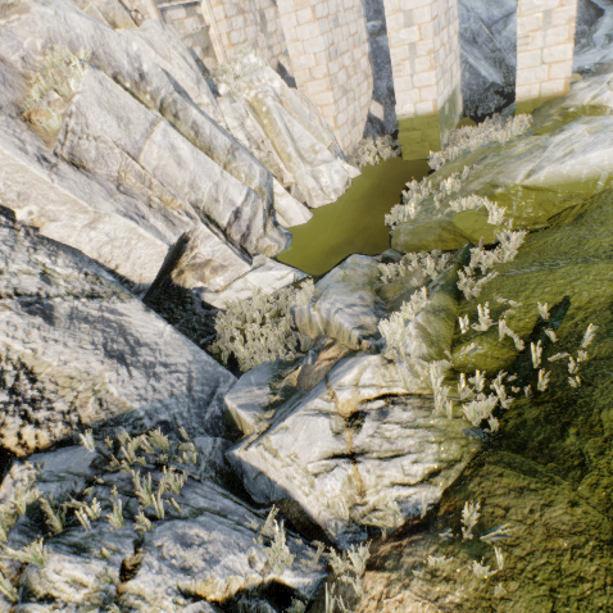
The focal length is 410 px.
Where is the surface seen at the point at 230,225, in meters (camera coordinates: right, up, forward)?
(-1.68, 1.80, 8.79)

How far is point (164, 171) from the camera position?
7.58 m

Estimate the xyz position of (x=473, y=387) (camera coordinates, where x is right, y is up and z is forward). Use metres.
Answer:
(1.74, -0.83, 4.47)

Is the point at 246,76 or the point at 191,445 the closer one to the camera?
the point at 191,445

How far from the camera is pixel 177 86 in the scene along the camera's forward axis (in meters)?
9.45

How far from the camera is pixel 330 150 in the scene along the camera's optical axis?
1226cm

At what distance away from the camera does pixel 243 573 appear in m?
3.83

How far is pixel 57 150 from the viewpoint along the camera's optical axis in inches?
250

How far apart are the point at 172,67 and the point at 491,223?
801 centimetres

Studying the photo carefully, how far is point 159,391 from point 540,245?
19.5 feet

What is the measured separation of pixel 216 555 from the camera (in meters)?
3.84

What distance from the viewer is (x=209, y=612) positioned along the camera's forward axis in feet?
11.3

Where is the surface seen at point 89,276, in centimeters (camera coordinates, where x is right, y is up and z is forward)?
(-347, 50, 636)

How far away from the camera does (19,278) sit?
5648mm

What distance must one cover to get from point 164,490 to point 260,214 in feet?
21.1

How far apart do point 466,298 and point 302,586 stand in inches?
154

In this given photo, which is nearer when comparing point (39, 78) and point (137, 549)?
point (137, 549)

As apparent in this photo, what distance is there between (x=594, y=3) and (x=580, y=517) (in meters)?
22.0

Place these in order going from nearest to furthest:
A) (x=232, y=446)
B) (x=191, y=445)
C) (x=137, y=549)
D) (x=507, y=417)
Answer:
(x=137, y=549)
(x=507, y=417)
(x=191, y=445)
(x=232, y=446)

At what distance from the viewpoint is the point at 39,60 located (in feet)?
22.2

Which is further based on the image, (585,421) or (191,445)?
(191,445)

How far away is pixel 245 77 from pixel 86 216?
24.6ft

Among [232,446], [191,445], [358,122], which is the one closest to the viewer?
[191,445]
